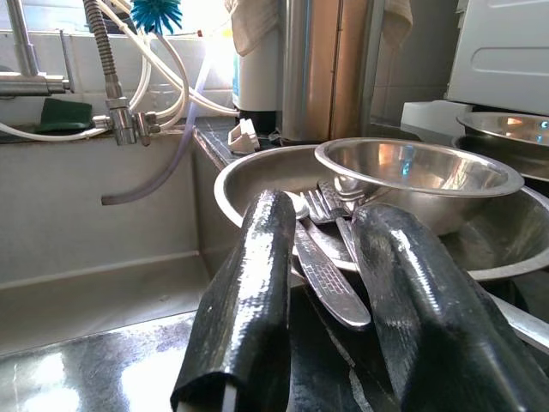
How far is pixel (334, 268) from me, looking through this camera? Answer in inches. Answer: 5.6
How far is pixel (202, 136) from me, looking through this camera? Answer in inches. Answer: 18.9
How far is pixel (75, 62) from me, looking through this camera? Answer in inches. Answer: 19.6
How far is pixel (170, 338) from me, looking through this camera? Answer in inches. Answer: 5.4
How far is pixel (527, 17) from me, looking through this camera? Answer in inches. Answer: 17.9
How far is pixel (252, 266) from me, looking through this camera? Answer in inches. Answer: 2.5
